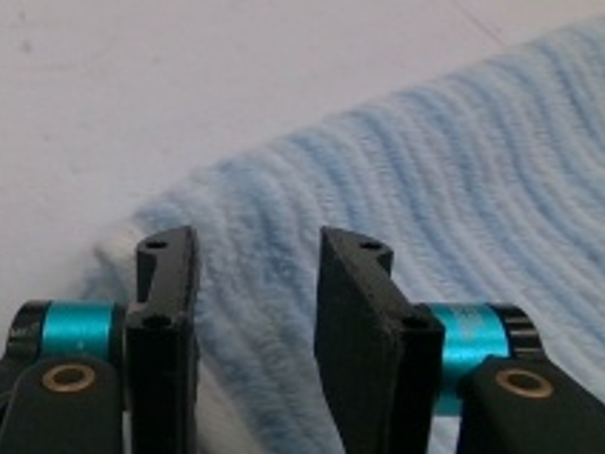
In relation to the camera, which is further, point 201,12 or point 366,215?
point 201,12

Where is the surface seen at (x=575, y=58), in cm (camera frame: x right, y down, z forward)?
(7.5, -4.7, 19.1)

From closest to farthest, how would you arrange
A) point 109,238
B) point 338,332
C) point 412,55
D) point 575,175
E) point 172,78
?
point 338,332, point 109,238, point 172,78, point 575,175, point 412,55

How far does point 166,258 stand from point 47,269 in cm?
4.1

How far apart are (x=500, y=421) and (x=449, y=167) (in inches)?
3.48

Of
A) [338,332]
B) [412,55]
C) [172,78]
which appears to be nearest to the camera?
[338,332]

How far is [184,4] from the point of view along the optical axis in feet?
0.58

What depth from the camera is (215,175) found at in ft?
0.39

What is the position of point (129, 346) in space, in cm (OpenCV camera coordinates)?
(-2.0, 1.4, 6.9)

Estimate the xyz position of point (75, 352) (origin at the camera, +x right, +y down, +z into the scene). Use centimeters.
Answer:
(-2.9, 1.6, 7.5)

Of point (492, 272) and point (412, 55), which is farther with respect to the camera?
point (412, 55)

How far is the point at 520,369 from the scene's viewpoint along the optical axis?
0.08m

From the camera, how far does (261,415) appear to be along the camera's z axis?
0.09 metres

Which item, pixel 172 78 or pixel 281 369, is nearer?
pixel 281 369

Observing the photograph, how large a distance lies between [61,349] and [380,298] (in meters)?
0.04

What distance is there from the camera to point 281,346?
0.333 ft

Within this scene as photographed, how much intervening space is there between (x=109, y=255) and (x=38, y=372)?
0.05m

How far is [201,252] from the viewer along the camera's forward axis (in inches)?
4.10

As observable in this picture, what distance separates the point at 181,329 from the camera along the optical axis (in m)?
0.07

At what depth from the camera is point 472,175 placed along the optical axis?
15.3 cm

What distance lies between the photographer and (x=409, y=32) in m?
0.21

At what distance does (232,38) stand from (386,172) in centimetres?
6.9

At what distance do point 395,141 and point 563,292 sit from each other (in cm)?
4.8
